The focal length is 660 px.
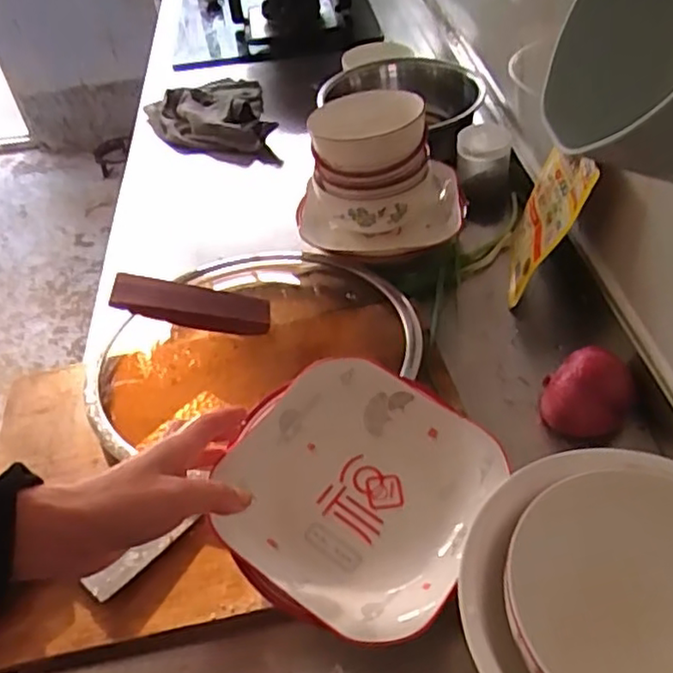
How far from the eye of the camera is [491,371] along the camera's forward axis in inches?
25.56

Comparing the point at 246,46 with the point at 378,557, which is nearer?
the point at 378,557

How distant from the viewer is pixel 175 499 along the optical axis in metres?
0.384

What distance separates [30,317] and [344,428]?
1669 mm

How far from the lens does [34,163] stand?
8.509ft

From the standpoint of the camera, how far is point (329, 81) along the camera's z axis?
990mm

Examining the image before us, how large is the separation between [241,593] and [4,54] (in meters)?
2.569

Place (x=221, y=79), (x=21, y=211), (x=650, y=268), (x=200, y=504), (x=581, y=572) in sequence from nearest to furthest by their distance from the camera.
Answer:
(x=200, y=504), (x=581, y=572), (x=650, y=268), (x=221, y=79), (x=21, y=211)

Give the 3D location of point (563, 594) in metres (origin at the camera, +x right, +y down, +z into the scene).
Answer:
(0.158, 0.179, 0.456)

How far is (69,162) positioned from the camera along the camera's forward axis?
8.259 feet

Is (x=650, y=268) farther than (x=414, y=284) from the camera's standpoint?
No

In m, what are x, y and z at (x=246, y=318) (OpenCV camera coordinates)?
(-0.086, -0.017, 0.628)

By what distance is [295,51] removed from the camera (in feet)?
3.992

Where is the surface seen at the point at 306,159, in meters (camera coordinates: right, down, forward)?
(-0.049, -0.285, 1.057)

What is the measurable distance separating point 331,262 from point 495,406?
0.259 meters

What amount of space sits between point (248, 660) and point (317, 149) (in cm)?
53.5

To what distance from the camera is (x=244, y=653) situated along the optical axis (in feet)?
1.615

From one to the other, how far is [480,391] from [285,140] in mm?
596

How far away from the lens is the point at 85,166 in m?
2.506

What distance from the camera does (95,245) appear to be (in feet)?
7.018

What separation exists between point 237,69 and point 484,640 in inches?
43.36

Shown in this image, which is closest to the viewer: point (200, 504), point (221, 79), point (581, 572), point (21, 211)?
point (200, 504)
